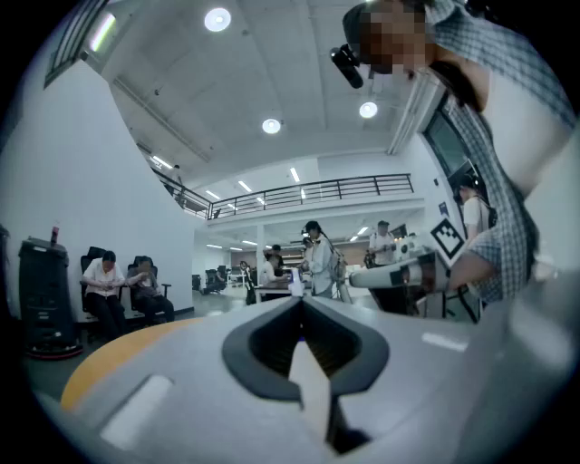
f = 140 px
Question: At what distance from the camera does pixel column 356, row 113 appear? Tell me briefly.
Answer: About 8.7 ft.

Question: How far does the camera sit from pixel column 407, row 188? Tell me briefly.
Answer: Estimated at 9.4 ft.

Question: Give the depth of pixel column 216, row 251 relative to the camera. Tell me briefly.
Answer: It's 13.9 ft away.

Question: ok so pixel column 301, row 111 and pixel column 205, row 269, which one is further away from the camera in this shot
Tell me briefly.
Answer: I think pixel column 205, row 269.

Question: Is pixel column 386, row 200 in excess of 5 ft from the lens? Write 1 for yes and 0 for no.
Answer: 1

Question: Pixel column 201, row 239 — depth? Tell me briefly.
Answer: Estimated at 12.3 ft.

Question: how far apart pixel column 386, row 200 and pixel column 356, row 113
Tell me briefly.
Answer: Estimated: 7.7 ft.

